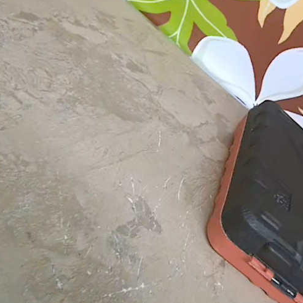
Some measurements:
- point 298,275 distance from viewpoint: 33.4 centimetres
- camera depth of point 254,32: 52.3 centimetres
- measured depth of point 192,218: 37.2 centimetres
